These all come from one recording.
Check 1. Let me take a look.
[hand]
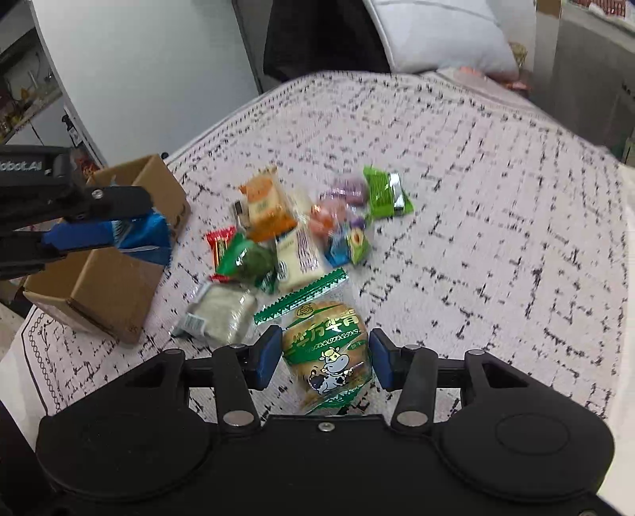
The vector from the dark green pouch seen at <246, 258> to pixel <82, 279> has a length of 15.1 cm.
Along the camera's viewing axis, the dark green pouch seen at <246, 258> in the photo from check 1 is 24.3 cm out.
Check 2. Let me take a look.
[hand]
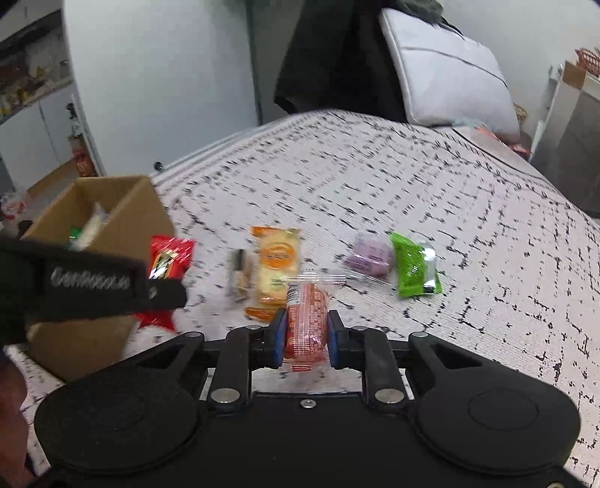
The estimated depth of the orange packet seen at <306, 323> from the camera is 12.7 cm.
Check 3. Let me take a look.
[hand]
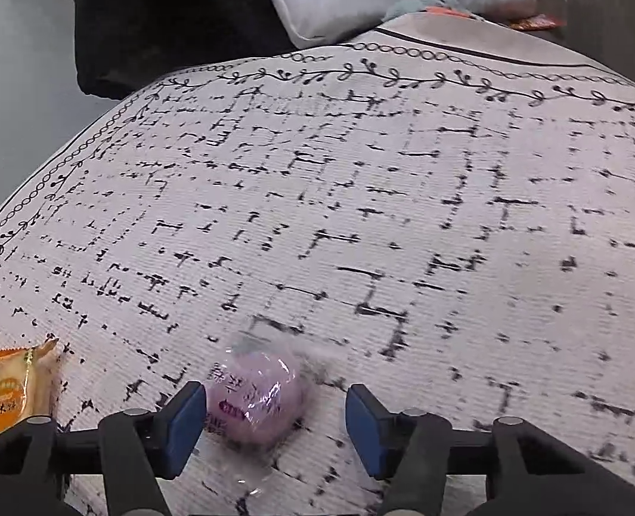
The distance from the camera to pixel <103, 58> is 44.2 cm.
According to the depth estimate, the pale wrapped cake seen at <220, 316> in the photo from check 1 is 22.3 cm from the camera.
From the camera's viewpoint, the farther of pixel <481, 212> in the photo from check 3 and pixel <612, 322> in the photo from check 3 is pixel <481, 212> in the photo from check 3.
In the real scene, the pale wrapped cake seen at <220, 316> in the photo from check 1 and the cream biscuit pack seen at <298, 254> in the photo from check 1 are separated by 8.0 cm, point to point.
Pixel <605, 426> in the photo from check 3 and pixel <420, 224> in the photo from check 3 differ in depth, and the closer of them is pixel <605, 426> in the photo from check 3.
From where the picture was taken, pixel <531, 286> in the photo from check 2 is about 20.3 cm away.
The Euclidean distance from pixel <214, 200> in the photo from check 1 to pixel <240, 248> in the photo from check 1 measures 14.3 cm.
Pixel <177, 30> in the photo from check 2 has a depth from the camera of 88.8 cm.
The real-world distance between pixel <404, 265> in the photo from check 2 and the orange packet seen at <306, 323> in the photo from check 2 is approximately 12.6 cm.
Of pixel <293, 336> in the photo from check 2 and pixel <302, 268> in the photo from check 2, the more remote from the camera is pixel <302, 268> in the photo from check 2.
